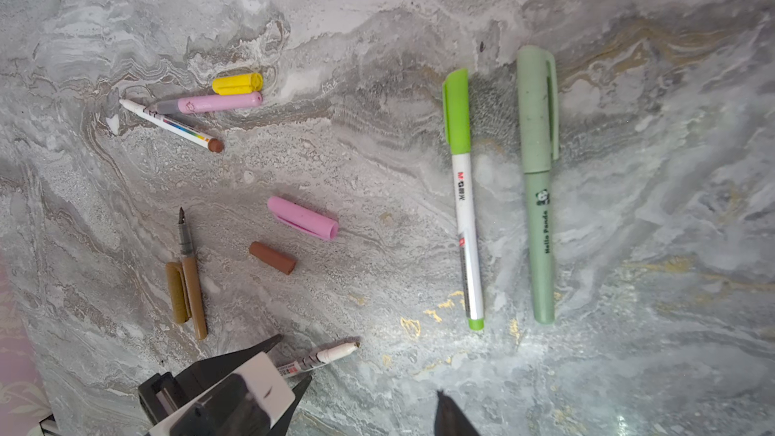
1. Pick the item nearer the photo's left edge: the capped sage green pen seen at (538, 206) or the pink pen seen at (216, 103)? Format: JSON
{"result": "the pink pen"}
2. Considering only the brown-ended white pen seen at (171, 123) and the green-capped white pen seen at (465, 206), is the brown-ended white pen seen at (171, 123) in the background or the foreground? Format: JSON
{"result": "the background"}
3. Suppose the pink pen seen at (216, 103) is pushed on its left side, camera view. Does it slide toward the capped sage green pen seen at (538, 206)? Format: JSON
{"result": "yes"}
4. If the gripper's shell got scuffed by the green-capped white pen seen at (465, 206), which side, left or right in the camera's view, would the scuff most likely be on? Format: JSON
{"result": "right"}
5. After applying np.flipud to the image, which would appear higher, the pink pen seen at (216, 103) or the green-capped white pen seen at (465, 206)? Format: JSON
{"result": "the green-capped white pen"}
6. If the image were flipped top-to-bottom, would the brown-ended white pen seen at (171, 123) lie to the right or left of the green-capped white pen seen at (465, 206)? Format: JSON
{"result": "left"}
